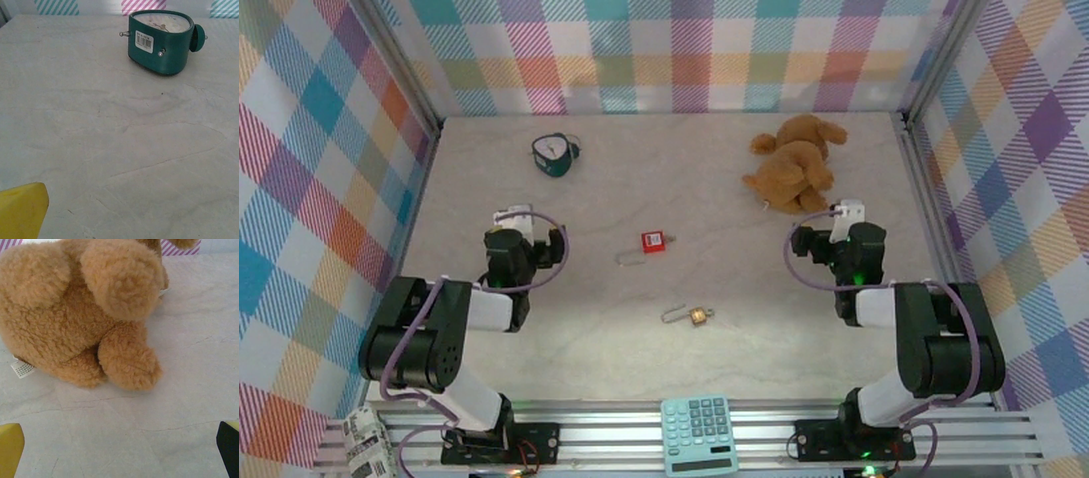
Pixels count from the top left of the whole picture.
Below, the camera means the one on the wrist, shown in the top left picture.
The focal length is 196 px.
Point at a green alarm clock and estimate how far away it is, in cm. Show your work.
Position in the image: (160, 40)
Edge pixels: (128, 21), (187, 52)
Size in the image = sqrt((187 - 128)^2 + (52 - 21)^2) = 67 px
Physical size: about 8.5 cm
Depth = focal length * physical size / size in the image = 196 * 8.5 / 67 = 24.9 cm
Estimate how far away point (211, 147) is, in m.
0.188
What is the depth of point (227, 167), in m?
0.173
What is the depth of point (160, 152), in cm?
18.4
